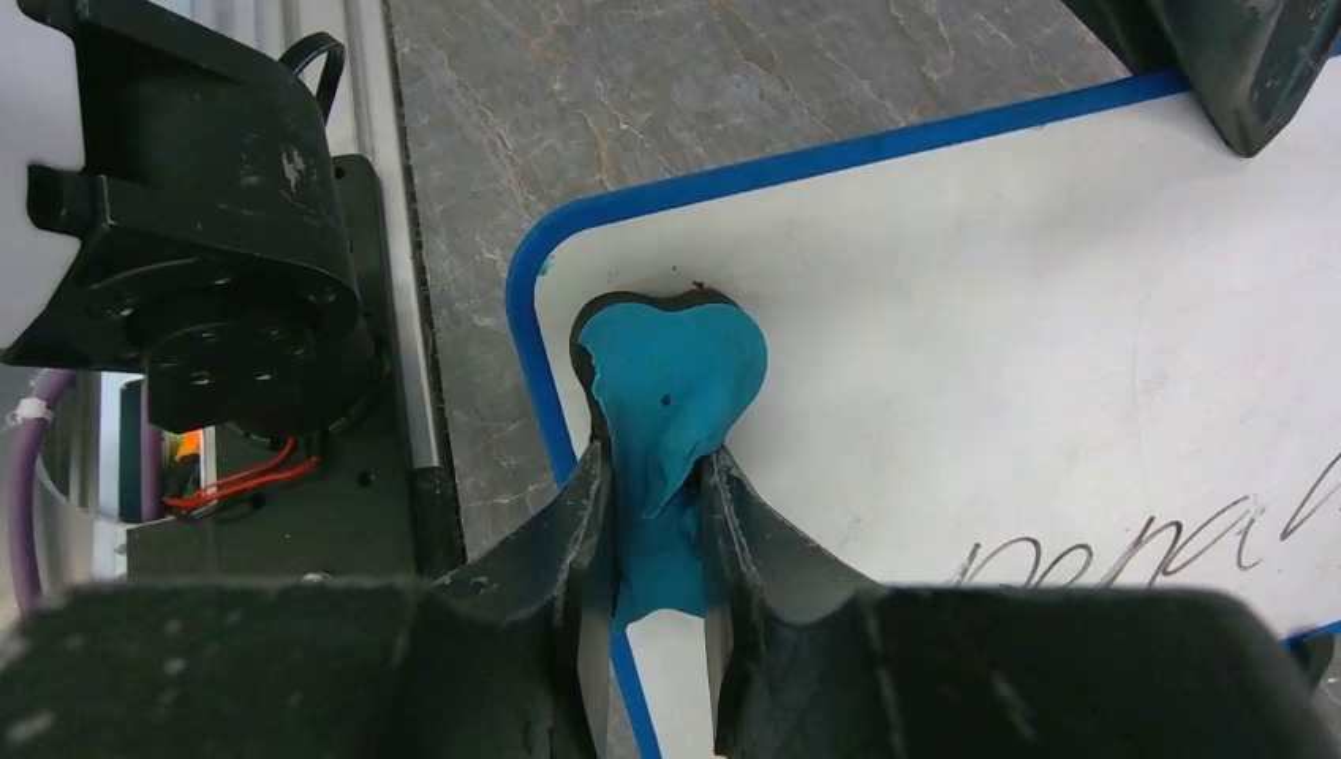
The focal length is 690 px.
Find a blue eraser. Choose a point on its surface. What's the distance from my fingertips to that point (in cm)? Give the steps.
Where the fingertips would meet: at (659, 459), depth ≈ 15.0 cm
Blue eraser: at (674, 380), depth ≈ 13.3 cm
Forward = object depth - fingertip depth = 13.3 - 15.0 = -1.7 cm
Right of the fingertips ≈ 0.3 cm
Down from the fingertips ≈ -1.7 cm
Distance = √(forward² + right² + down²) = √((-1.7)² + 0.3² + (-1.7)²) = 2.4 cm
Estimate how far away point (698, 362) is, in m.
0.134
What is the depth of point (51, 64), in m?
0.136
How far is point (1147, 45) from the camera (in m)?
0.151
